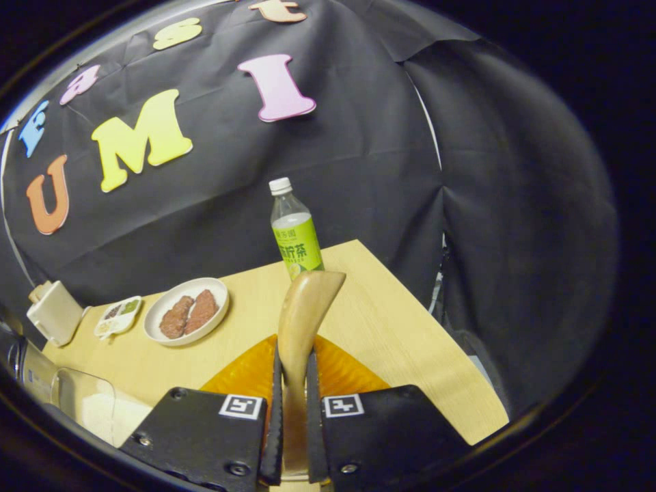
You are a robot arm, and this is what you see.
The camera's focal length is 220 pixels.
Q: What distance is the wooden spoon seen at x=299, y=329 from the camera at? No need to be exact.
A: around 10 centimetres
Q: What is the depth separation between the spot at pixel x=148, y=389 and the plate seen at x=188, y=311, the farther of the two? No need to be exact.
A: around 18 centimetres
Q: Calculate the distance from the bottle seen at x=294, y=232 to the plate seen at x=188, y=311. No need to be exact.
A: around 28 centimetres
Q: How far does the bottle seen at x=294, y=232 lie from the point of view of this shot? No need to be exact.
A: around 30 centimetres
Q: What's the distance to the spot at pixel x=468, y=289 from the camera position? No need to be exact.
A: around 74 centimetres
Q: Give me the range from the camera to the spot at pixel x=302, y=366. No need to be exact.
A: around 9 centimetres
